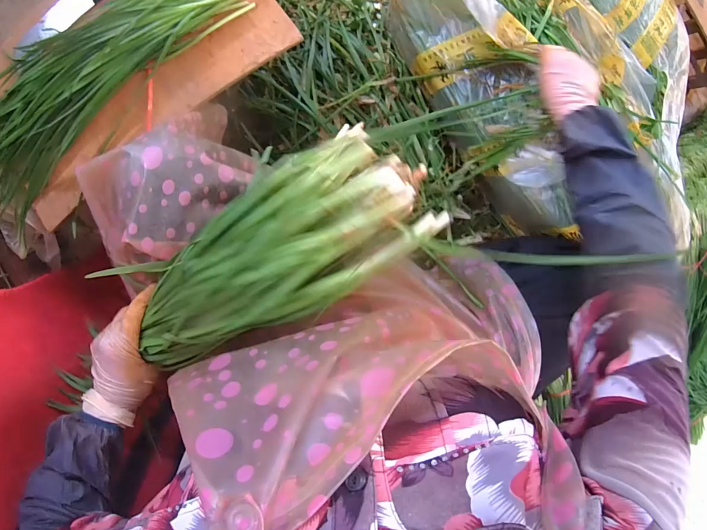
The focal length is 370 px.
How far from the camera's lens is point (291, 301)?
0.892 ft

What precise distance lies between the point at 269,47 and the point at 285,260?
30.2 cm

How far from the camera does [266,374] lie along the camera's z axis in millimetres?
243

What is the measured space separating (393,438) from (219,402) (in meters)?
0.115

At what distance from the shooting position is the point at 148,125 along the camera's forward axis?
0.382 m

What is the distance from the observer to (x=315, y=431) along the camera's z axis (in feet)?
0.633

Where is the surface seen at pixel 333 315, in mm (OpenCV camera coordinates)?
(-21, 53, 380)

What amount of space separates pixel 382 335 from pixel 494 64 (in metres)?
0.402

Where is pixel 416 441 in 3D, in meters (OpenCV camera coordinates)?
(0.038, 0.102, 0.191)

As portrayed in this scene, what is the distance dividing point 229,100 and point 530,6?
553mm

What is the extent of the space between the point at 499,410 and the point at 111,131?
20.42 inches

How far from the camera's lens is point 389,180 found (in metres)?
0.258

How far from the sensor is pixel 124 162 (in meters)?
0.298

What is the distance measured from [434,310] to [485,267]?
18.5 centimetres

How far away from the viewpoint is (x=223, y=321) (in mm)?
274

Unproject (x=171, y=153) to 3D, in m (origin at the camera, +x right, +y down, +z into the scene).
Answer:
(-0.174, -0.106, 0.307)

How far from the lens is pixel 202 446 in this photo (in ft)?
0.594

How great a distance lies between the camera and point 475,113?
45.3cm
